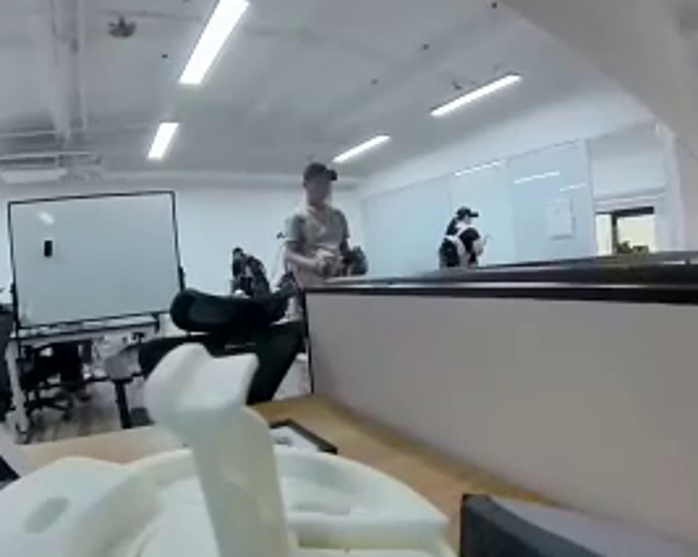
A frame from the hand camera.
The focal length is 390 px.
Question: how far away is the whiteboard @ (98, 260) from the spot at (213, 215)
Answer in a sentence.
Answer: They're about 375 cm apart.

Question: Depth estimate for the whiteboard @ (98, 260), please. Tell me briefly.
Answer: Close to 238 cm.

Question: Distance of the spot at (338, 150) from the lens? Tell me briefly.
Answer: Somewhere near 718 cm.

